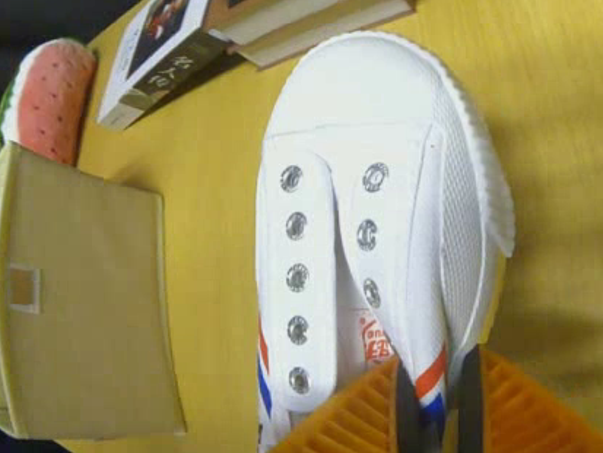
Depth check: which is nearer the camera, the white canvas shoe at 373,209 or the beige fabric storage box at 75,298? white canvas shoe
Depth check: which is nearer the camera, the spot at 343,198 or the watermelon-slice plush at 47,97? spot at 343,198
Depth check: which is nearer the camera, the spot at 545,6 or the spot at 413,155? spot at 413,155
Depth check: which is nearer the camera, the spot at 89,149 or the spot at 475,309? spot at 475,309
depth from camera for the spot at 558,60
Use cm. Leave out the unit. 25.4
camera to the spot at 511,345 distance pls
Use cm. Leave out the unit. 24.8
